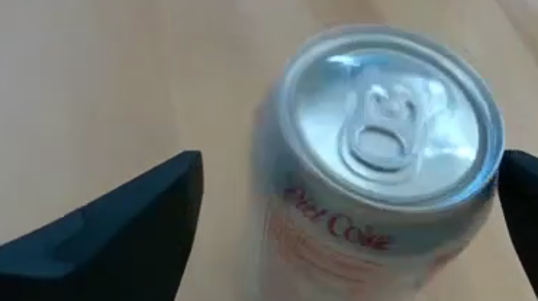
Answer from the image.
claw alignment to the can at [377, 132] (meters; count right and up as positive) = [+0.007, +0.012]
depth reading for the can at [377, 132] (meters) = 0.102
